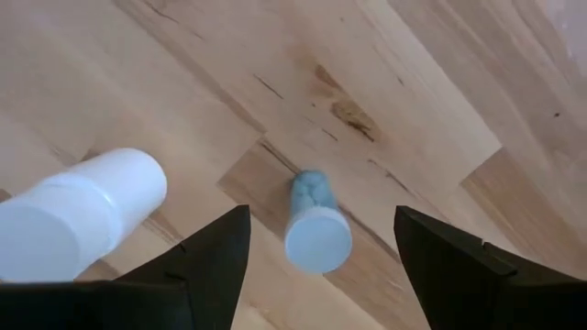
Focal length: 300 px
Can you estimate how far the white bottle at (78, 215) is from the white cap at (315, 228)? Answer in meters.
I get 0.087m.

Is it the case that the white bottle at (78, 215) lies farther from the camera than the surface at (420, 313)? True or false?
False.

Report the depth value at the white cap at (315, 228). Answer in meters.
Maybe 0.114m.

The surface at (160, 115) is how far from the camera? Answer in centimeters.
The camera is 16.0cm from the surface at (160, 115).

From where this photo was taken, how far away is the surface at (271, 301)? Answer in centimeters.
I'd say 19.4cm.

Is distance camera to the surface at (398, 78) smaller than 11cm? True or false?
False.

